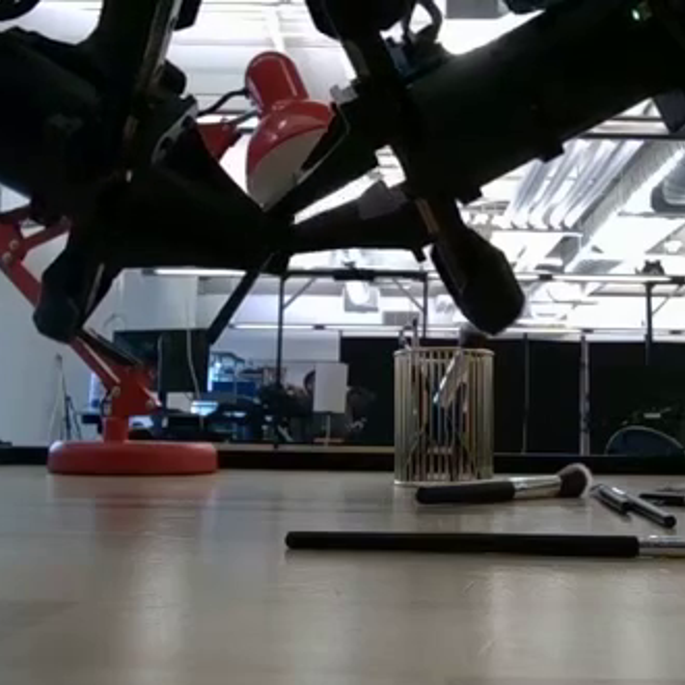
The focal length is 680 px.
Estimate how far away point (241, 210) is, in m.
0.30
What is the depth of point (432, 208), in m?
0.33
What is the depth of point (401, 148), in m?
0.32
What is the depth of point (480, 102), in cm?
29.1
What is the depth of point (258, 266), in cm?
31.3
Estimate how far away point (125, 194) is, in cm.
30.6
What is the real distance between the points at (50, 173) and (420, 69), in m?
0.17
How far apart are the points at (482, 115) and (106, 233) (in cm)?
17.1
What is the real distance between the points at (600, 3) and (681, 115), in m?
0.06
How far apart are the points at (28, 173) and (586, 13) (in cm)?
24.1
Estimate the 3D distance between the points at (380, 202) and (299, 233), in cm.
4.1
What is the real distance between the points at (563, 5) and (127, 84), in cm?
18.7
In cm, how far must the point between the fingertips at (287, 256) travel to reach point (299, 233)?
1.2
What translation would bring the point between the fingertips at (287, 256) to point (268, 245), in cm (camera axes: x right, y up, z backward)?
-0.6, 0.2, 1.4
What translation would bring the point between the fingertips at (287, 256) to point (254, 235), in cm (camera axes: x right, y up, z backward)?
-1.2, 0.6, 2.0
